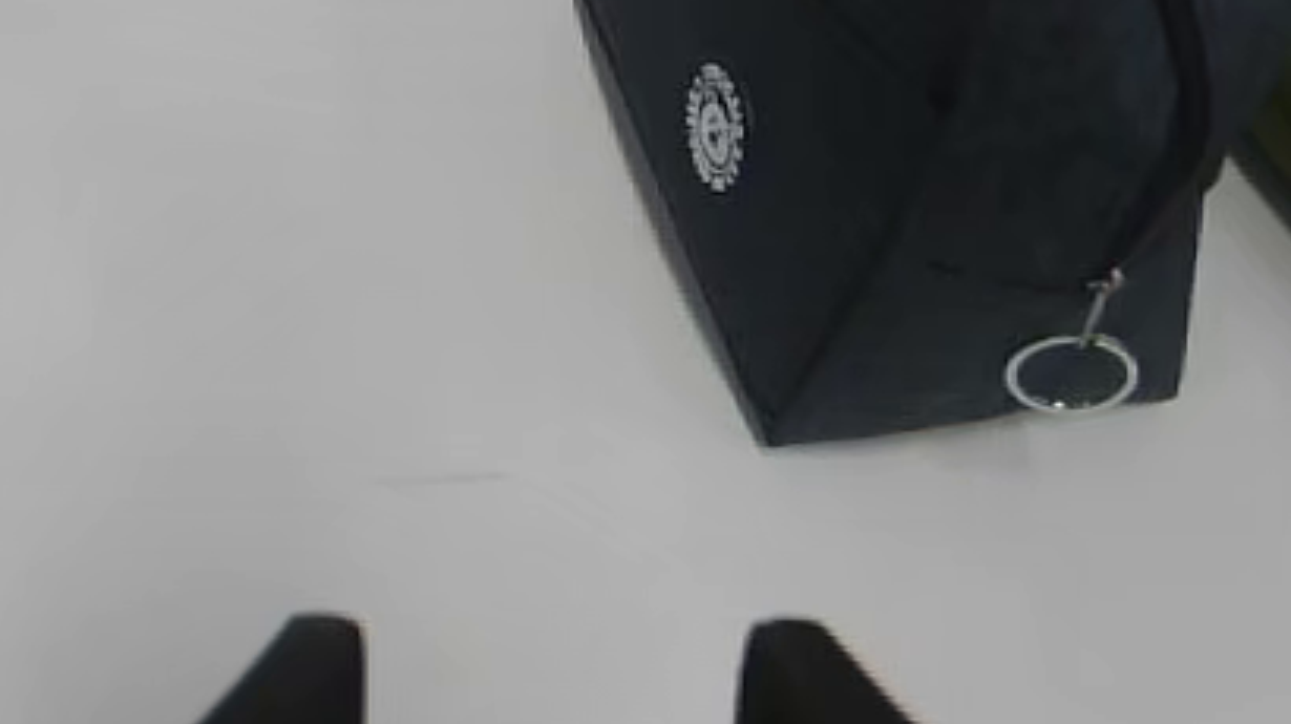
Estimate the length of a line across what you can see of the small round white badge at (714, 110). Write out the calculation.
Actual size ≈ 3.2 cm
Opposite edges: (714, 64), (714, 193)
Apparent size = 193 - 64 = 129 px
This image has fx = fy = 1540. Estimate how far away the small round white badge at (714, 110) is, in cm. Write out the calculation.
Distance from the camera = focal length · actual size / apparent size = 1540 · 3.2 / 129 = 38.2 cm
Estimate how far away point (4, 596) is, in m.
0.346
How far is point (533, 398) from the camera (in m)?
0.386
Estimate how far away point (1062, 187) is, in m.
0.303
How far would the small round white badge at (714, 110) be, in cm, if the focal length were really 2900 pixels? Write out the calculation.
Distance from the camera = focal length · actual size / apparent size = 2900 · 3.2 / 129 = 71.9 cm
